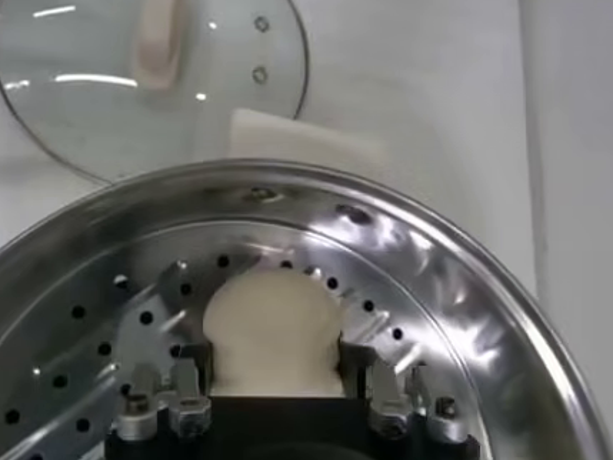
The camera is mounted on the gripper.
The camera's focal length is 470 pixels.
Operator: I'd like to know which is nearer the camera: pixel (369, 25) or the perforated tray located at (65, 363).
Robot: perforated tray located at (65, 363)
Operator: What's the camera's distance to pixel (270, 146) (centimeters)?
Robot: 22.1
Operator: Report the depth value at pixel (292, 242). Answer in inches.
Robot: 10.1
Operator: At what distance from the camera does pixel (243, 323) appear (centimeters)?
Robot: 22.0
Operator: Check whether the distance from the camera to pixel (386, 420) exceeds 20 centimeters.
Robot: no
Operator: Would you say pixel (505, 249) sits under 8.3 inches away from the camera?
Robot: no
